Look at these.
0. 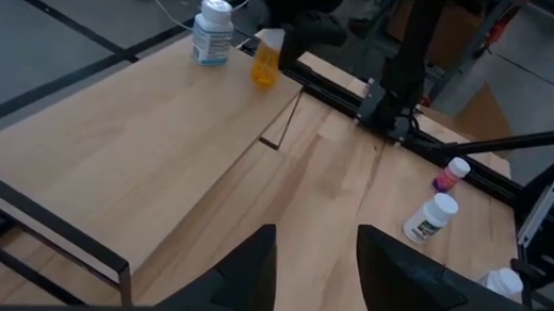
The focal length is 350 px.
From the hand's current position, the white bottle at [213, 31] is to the left.
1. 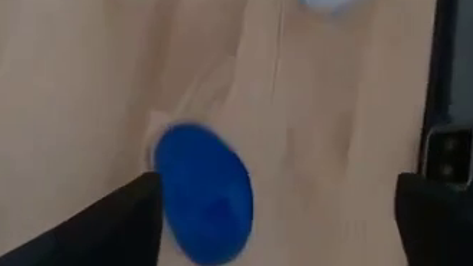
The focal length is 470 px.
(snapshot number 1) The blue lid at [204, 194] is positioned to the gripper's left.
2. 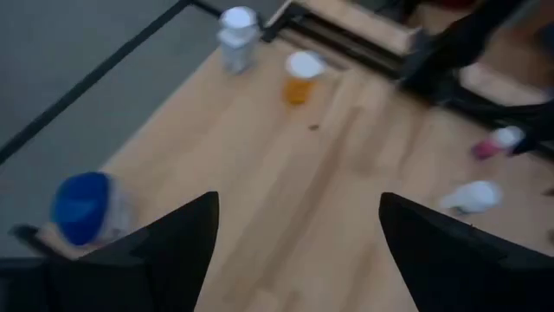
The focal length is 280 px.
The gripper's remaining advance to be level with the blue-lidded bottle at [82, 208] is 11 cm.
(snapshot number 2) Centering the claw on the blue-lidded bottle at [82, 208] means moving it 18 cm to the left and 7 cm down.
